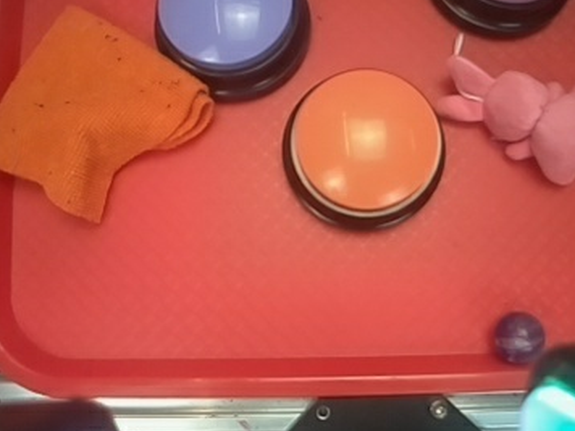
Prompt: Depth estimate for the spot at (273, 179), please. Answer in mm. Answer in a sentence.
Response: The spot at (273, 179) has a depth from the camera of 300 millimeters.

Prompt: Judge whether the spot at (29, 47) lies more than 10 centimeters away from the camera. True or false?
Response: True.

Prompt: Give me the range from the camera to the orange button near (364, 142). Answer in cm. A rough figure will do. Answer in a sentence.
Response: The orange button near (364, 142) lies at roughly 26 centimeters from the camera.

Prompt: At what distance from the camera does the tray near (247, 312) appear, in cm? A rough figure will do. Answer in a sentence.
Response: The camera sees the tray near (247, 312) at a depth of 29 centimeters.

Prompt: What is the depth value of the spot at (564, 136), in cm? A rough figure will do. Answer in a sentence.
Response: The spot at (564, 136) lies at roughly 26 centimeters from the camera.

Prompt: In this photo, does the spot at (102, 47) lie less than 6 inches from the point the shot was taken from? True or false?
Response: False.

